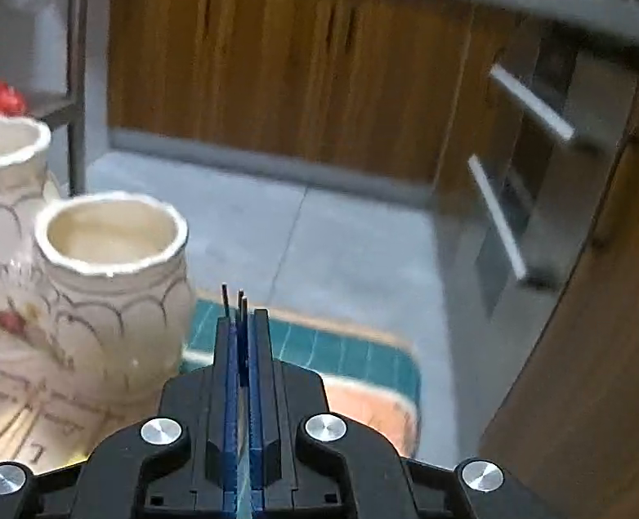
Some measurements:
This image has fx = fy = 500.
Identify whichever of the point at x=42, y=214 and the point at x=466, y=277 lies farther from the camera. point at x=466, y=277
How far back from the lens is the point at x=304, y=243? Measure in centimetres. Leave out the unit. 145.6
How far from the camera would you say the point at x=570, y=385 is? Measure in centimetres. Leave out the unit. 54.5
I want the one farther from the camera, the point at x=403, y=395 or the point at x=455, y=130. point at x=455, y=130
